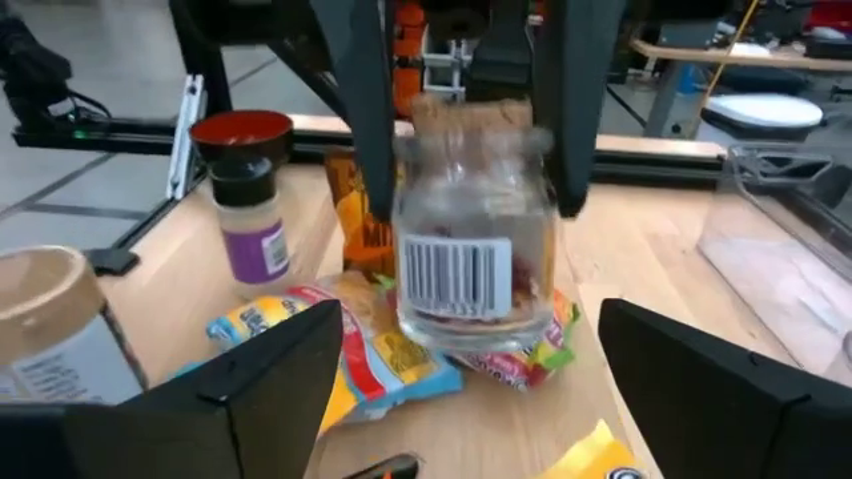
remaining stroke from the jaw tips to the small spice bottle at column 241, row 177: 0.20 meters
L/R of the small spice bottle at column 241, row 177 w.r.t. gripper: Left
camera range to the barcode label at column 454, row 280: 0.09 meters
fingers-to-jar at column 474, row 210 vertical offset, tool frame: Up by 0.03 meters
